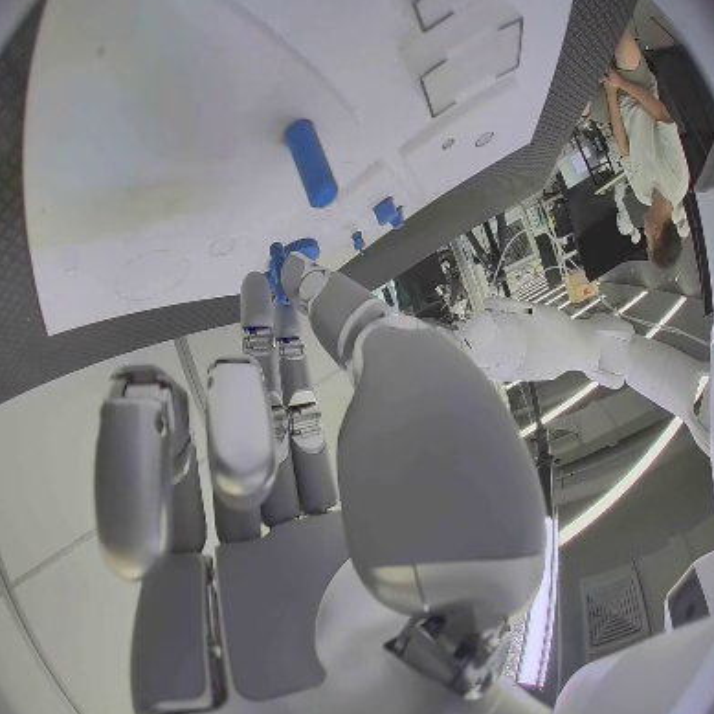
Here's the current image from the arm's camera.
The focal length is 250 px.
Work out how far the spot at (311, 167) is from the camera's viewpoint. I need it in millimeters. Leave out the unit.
108
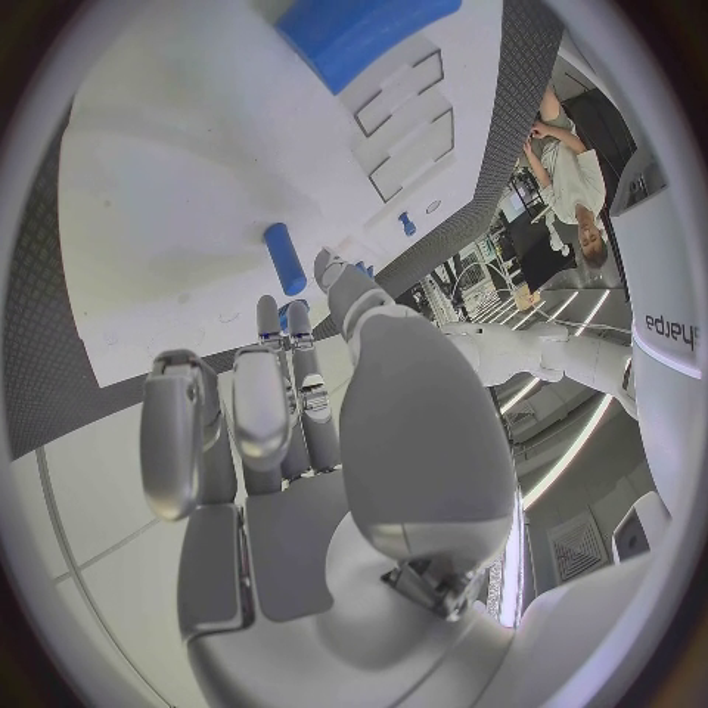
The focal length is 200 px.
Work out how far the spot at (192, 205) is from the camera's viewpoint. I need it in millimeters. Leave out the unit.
77
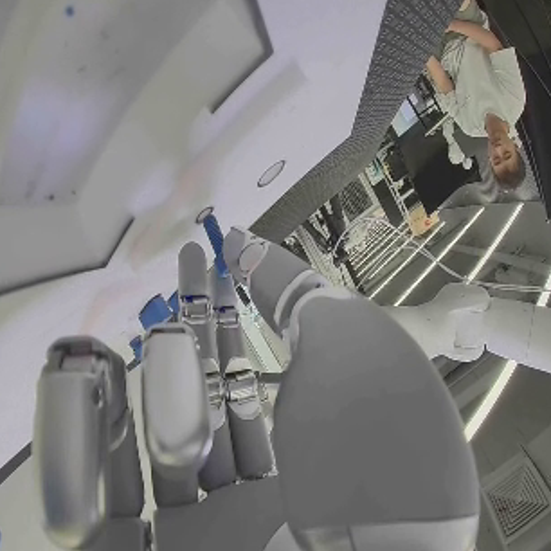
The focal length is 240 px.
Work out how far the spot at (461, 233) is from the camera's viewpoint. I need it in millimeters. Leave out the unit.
3216
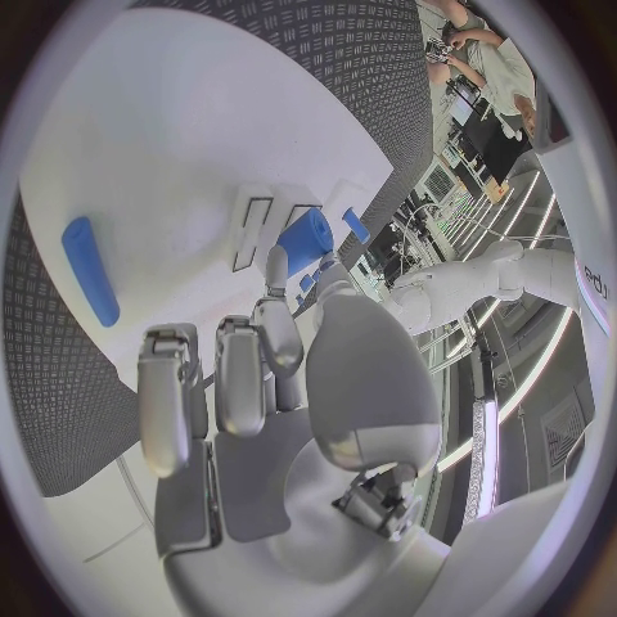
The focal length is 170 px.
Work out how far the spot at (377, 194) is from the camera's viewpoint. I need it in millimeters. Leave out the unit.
288
